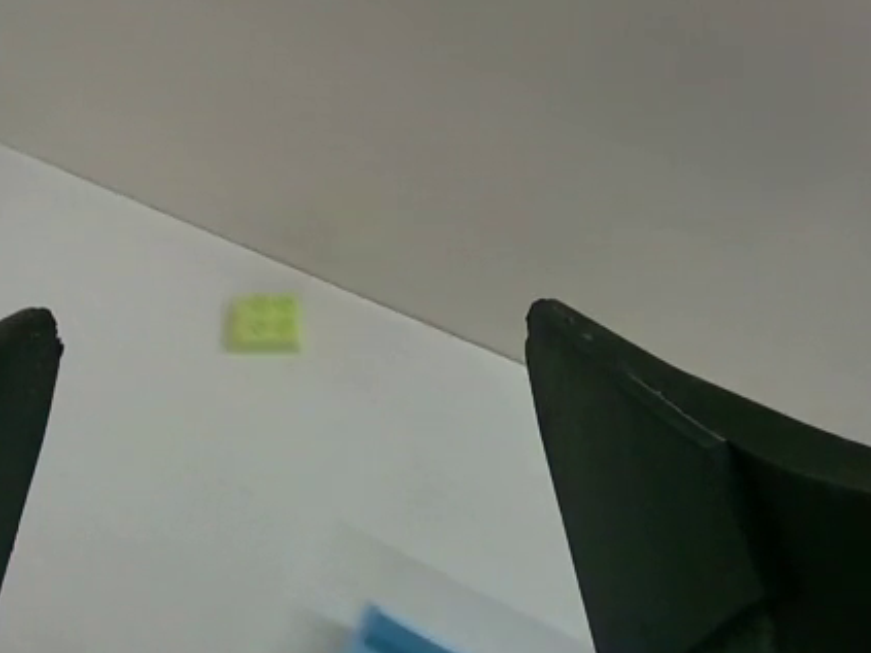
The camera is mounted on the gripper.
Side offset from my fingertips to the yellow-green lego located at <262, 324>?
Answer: Left by 2.9 cm
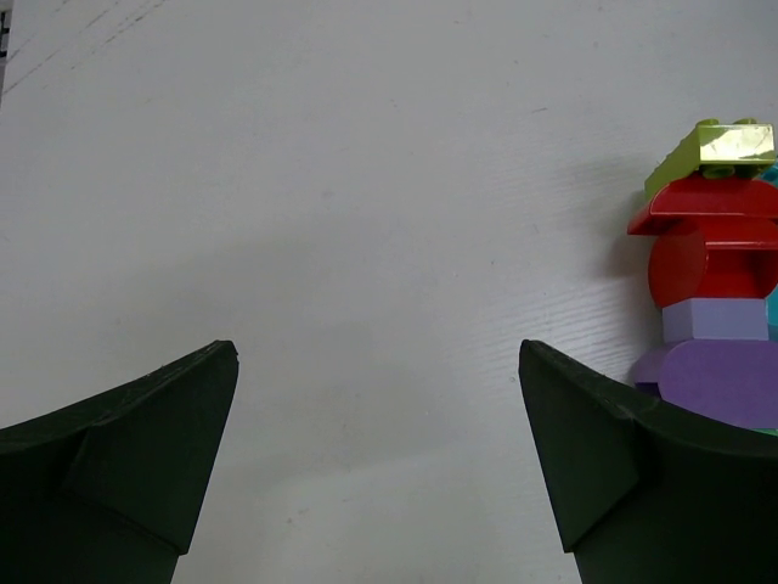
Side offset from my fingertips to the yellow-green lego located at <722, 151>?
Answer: Right by 15.4 cm
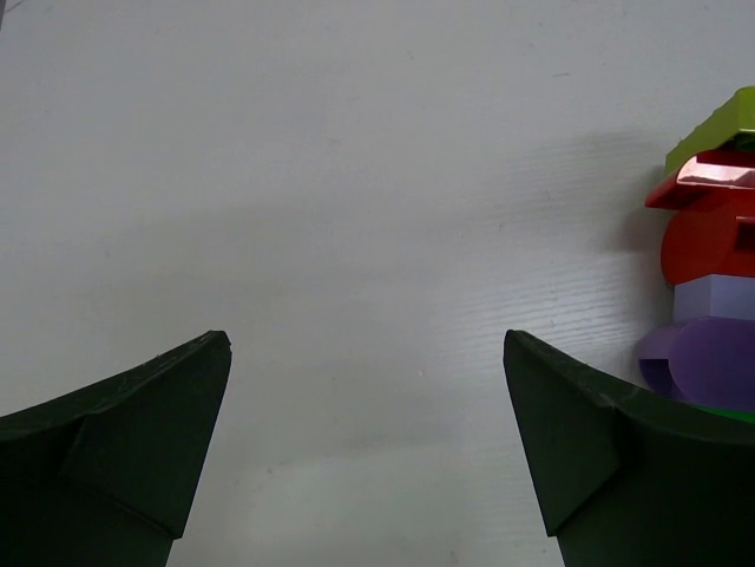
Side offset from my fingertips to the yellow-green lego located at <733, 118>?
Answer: Right by 15.8 cm
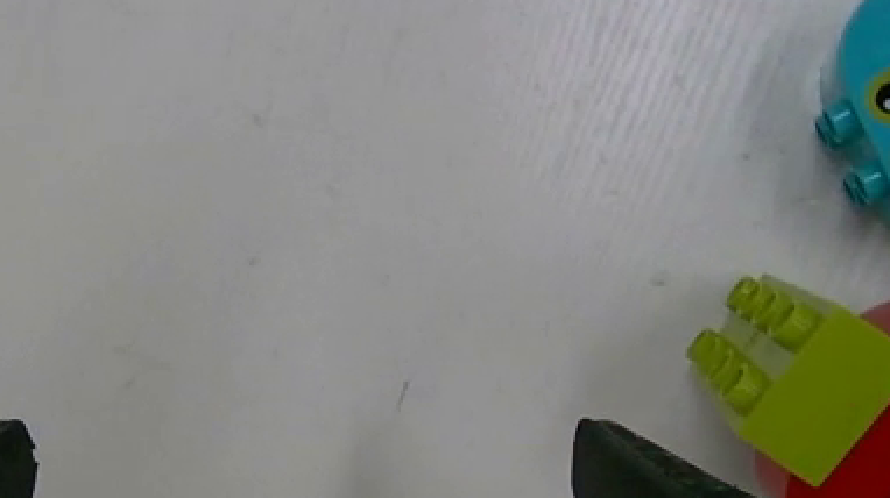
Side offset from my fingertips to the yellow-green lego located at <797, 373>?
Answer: Right by 9.7 cm
